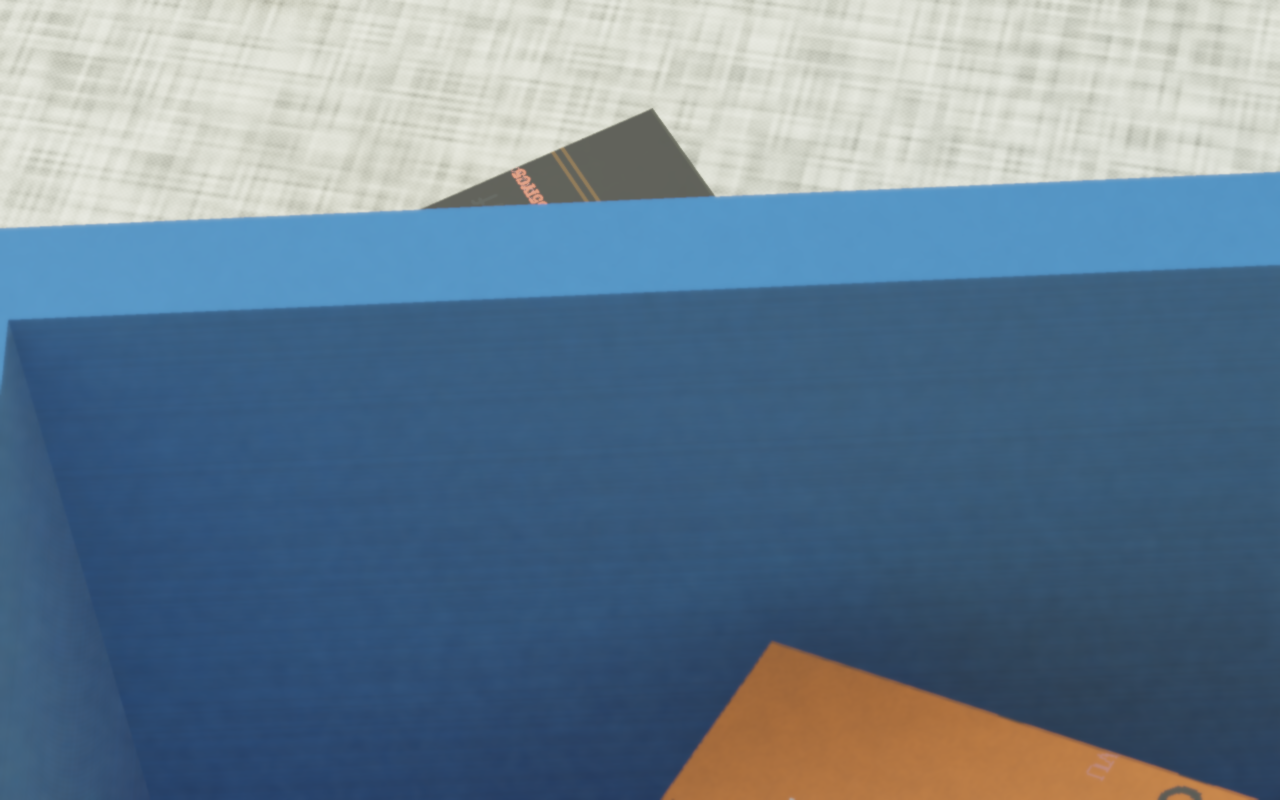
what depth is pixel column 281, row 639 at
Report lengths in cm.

46.4 cm

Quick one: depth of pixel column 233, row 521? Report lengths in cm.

44.5 cm

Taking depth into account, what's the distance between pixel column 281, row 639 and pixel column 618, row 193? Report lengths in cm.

15.6 cm

